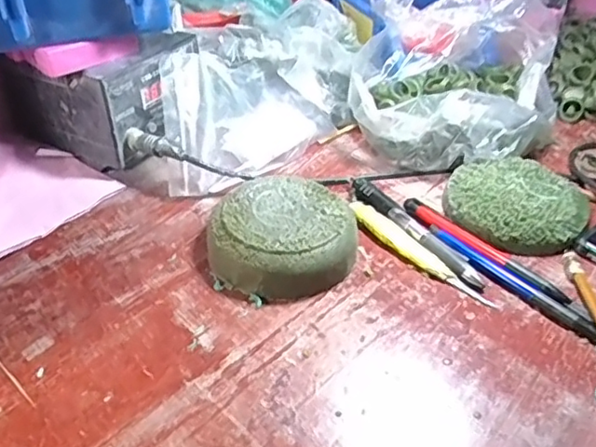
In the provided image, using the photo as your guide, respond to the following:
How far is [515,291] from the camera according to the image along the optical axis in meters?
0.43

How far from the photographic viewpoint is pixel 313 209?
0.44m

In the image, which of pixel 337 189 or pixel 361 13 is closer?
pixel 337 189

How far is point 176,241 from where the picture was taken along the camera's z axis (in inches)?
17.96

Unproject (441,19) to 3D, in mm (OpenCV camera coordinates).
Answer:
(134, -190, 576)

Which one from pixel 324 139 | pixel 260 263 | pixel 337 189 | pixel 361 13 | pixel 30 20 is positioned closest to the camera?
pixel 260 263

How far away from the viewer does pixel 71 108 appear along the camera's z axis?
0.50 m

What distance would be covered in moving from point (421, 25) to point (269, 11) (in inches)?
6.47

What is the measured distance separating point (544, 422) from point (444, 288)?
0.11 metres

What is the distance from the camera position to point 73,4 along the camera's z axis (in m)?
0.45

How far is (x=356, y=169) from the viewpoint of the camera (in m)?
0.55

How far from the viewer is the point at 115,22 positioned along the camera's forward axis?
1.532 ft

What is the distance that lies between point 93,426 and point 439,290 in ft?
0.79

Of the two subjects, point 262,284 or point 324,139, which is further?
point 324,139

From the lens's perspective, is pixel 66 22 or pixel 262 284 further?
pixel 66 22

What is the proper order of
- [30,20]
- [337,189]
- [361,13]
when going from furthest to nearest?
[361,13] > [337,189] > [30,20]

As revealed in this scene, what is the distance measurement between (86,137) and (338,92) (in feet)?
0.78

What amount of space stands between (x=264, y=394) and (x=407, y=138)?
0.26 metres

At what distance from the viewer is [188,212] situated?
0.49 m

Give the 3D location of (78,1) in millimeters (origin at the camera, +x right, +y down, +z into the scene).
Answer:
(-164, -166, 452)

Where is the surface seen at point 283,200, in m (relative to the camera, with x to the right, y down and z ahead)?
(-0.011, -0.016, 0.443)

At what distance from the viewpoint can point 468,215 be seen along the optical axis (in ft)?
1.55

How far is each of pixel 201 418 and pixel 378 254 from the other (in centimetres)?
18.4
